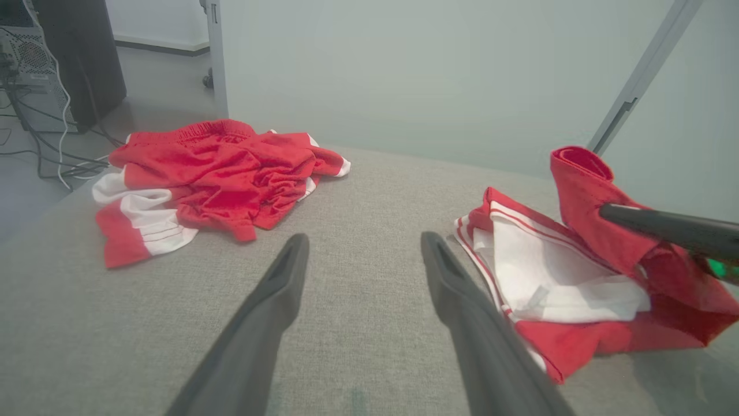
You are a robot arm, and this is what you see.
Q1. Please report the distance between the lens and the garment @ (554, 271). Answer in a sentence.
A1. The garment @ (554, 271) lies at roughly 0.231 m from the camera.

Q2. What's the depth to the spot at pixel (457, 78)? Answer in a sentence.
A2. The image puts the spot at pixel (457, 78) at a depth of 0.669 m.

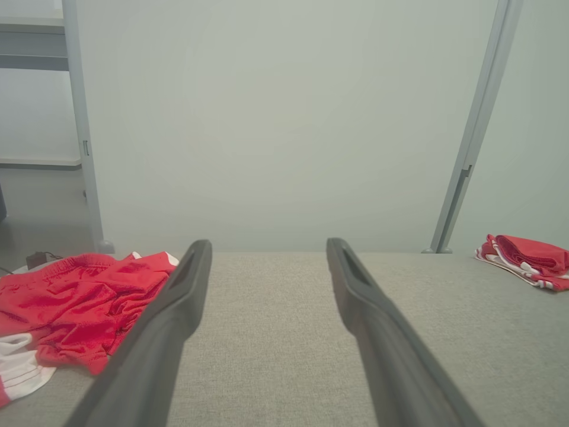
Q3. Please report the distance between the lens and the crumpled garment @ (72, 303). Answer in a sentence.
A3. The crumpled garment @ (72, 303) lies at roughly 0.270 m from the camera.

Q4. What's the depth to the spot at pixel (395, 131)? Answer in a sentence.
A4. The image puts the spot at pixel (395, 131) at a depth of 0.785 m.

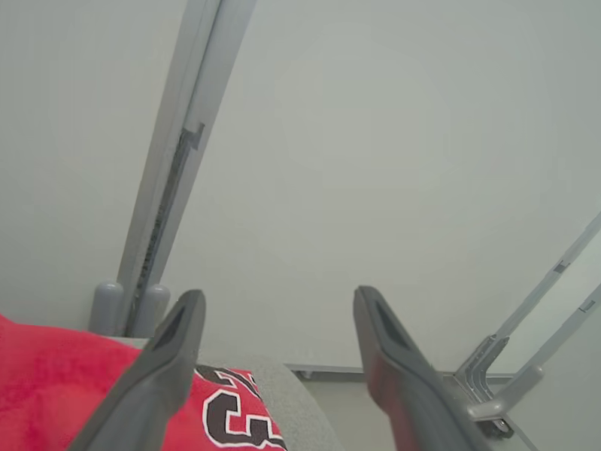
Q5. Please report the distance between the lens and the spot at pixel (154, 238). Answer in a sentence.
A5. The spot at pixel (154, 238) lies at roughly 0.546 m from the camera.

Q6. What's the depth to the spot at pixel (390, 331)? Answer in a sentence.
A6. The image puts the spot at pixel (390, 331) at a depth of 0.088 m.

